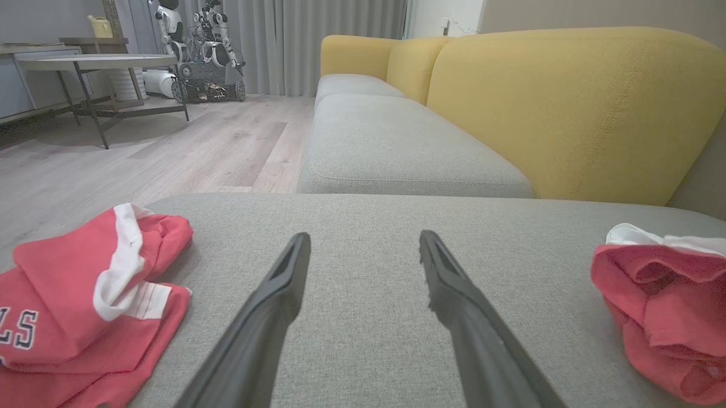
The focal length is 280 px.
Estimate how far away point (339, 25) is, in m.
3.136
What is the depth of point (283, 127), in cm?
212.8
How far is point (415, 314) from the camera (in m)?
0.235
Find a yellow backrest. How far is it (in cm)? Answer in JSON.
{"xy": [566, 113], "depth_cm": 61.3}
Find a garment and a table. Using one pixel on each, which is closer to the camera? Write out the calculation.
Garment: pixel (658, 306), depth ≈ 18.4 cm
Table: pixel (96, 60), depth ≈ 137.9 cm
Comparison: 18.4 < 137.9
Closer: garment
